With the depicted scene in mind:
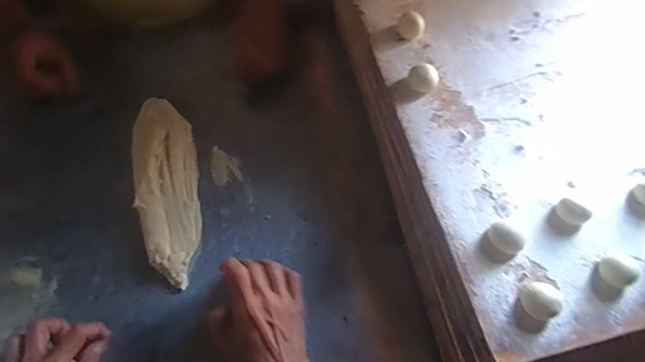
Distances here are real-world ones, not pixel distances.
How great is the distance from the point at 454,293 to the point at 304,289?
17.2 cm

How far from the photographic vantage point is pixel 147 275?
0.484 metres

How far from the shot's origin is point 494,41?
52.3 centimetres

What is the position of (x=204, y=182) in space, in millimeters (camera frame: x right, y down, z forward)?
(-155, 2, 539)

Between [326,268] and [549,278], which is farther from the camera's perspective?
[326,268]

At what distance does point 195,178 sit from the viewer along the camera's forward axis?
53.8 centimetres

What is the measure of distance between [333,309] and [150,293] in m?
0.213

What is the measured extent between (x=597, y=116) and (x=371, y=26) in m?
0.290

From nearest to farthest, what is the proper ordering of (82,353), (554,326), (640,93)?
(554,326), (82,353), (640,93)

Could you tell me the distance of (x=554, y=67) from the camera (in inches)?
19.95

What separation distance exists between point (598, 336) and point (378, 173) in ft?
0.951

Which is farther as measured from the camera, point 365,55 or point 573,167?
point 365,55

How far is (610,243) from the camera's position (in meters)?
0.409

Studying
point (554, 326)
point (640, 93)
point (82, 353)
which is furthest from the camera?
point (640, 93)

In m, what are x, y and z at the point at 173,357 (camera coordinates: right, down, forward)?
(-0.162, 0.193, 0.448)

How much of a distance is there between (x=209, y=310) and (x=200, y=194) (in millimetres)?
149

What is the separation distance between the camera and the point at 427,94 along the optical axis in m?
0.485

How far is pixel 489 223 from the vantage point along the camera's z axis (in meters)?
0.416

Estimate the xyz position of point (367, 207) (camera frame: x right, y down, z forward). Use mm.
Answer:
(58, 34, 528)

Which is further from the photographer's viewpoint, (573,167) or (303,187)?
(303,187)

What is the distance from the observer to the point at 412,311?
1.524 feet

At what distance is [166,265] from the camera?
0.478 m

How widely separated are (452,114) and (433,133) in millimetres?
36
